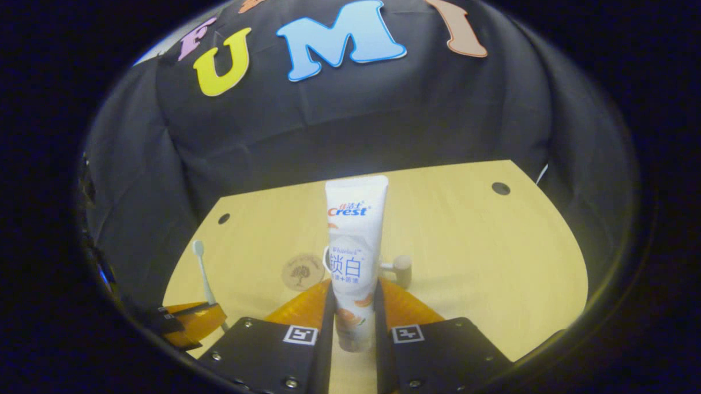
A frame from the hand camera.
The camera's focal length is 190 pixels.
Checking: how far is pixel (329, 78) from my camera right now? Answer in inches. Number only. 15.9
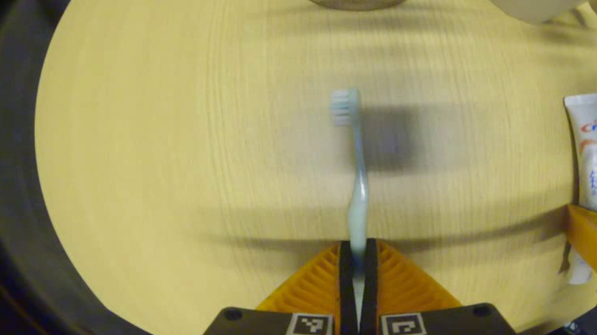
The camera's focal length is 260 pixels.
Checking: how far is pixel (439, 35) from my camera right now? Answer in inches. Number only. 4.1
